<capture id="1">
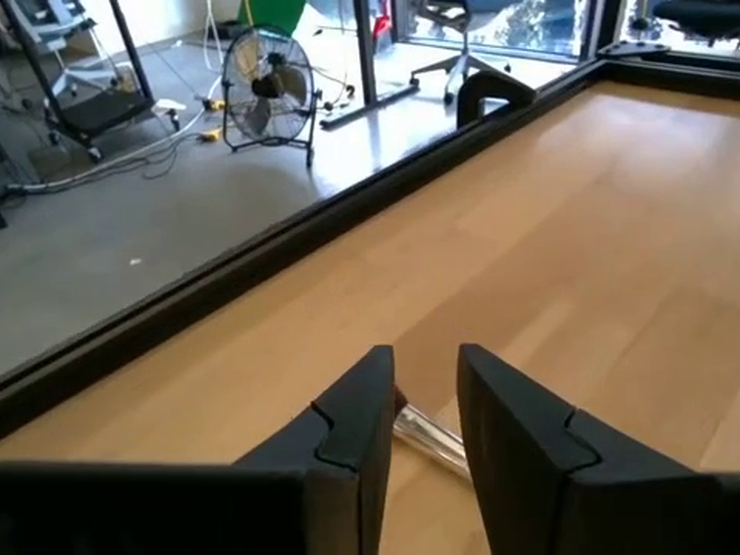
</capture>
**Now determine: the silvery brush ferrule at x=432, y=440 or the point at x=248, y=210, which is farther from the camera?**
The point at x=248, y=210

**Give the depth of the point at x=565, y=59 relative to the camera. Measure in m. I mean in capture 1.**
Around 3.06 m

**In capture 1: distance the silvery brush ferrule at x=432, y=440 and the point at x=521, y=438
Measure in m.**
Around 0.16 m

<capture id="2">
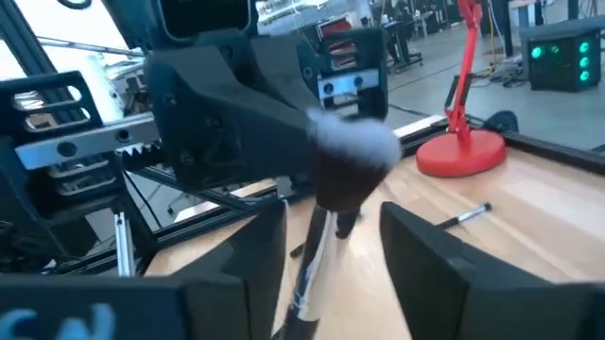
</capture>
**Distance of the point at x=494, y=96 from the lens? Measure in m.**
Around 3.67 m

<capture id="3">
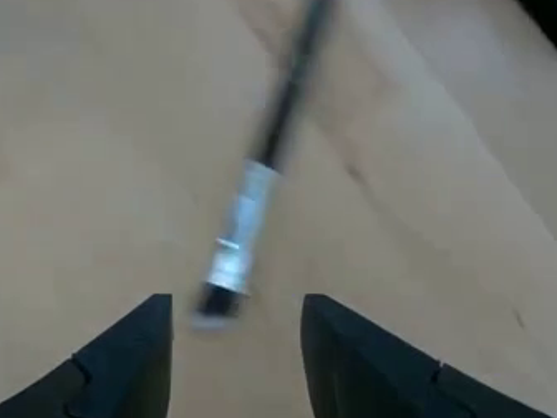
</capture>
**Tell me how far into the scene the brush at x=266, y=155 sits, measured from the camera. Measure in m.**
Around 0.18 m

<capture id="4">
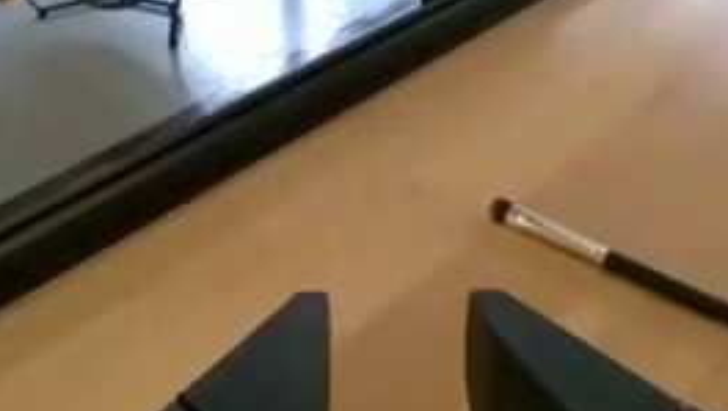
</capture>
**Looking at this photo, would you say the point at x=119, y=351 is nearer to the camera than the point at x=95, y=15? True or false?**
True

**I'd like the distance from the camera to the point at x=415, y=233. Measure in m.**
Around 0.34 m

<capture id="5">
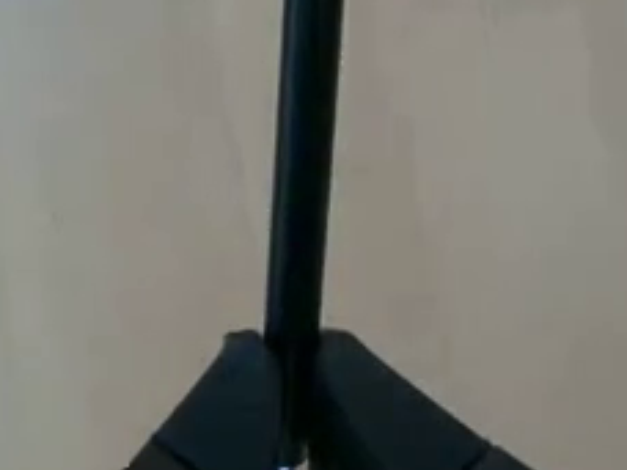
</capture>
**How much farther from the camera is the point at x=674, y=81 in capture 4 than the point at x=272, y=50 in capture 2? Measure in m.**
0.27 m

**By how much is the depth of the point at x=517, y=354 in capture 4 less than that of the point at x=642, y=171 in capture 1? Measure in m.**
0.30 m

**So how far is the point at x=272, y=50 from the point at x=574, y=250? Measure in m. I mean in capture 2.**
Around 0.40 m

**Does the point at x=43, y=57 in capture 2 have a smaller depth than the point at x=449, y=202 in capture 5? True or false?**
False

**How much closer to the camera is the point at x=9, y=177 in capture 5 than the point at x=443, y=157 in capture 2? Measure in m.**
0.32 m

